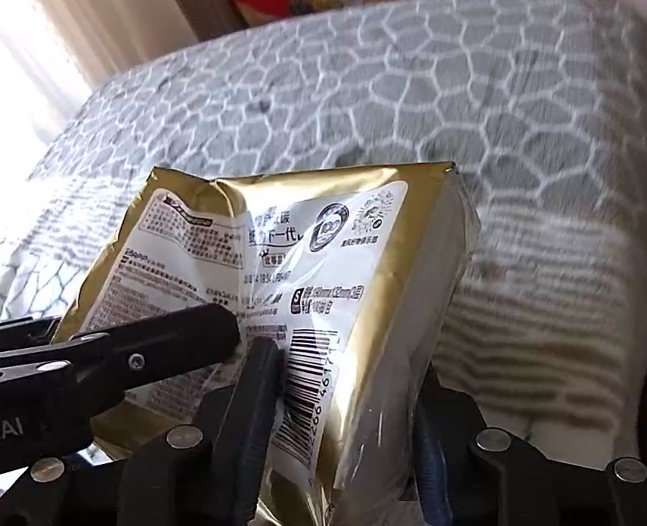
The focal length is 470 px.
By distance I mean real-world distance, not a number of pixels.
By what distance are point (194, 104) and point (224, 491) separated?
368 mm

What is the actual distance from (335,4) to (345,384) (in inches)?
30.82

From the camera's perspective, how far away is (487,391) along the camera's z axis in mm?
151

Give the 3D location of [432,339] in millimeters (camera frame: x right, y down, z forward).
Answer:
(25, 18, 104)

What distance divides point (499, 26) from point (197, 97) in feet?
0.853

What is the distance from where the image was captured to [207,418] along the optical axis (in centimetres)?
8.8

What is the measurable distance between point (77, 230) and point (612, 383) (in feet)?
1.183

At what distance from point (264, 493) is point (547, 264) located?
134mm

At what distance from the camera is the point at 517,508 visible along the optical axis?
59mm

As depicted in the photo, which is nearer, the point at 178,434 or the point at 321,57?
the point at 178,434

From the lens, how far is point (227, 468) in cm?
7.5

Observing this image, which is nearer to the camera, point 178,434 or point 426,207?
point 178,434

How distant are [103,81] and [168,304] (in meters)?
0.594

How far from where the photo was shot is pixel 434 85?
26.6 cm

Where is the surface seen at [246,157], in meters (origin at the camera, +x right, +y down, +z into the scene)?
(-0.051, -0.068, 0.295)

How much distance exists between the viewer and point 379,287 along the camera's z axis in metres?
0.099

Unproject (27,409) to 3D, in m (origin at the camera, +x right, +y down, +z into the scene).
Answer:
(-0.058, 0.029, 0.075)

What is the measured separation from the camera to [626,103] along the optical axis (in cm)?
20.7

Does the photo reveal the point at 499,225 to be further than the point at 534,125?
No

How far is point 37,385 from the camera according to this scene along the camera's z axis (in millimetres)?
77

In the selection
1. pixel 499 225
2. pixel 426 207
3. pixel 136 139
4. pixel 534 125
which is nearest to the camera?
pixel 426 207

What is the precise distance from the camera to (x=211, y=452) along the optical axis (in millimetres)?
78

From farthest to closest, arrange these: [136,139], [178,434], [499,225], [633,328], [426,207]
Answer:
[136,139]
[499,225]
[633,328]
[426,207]
[178,434]
